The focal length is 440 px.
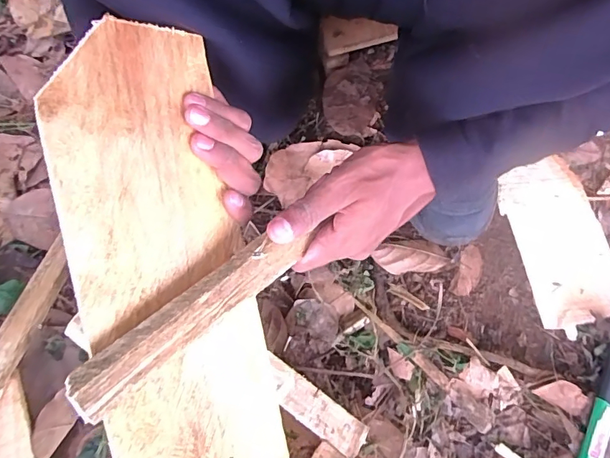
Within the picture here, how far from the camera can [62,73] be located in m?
0.230

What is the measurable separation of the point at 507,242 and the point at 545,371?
0.448 feet

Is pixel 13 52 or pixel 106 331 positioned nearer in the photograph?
pixel 106 331

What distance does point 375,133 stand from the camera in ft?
1.703

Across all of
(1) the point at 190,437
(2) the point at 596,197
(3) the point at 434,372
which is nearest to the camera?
(1) the point at 190,437

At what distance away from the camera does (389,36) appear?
50.7 centimetres

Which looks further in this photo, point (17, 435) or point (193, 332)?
point (17, 435)

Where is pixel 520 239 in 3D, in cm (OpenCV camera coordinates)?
(24.4, 1.1, 48.7)

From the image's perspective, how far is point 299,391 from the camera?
401 mm

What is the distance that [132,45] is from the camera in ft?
0.844

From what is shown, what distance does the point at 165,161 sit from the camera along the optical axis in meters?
0.273

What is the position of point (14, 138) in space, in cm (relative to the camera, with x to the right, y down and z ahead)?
(-33.5, -10.7, 52.9)

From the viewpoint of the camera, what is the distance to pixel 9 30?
58.5 cm

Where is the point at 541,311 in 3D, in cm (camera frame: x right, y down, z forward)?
(25.1, 8.6, 45.8)

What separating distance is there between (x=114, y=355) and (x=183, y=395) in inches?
2.44

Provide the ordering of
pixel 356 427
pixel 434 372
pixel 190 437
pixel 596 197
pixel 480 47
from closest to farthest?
pixel 480 47, pixel 190 437, pixel 356 427, pixel 434 372, pixel 596 197

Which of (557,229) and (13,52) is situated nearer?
(557,229)

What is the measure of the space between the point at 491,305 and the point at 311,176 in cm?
24.1

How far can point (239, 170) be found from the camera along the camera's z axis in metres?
0.296

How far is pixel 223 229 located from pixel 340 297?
202 mm

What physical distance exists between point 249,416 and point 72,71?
241 millimetres

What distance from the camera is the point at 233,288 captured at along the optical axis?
0.903 ft

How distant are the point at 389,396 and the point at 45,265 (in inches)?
13.88
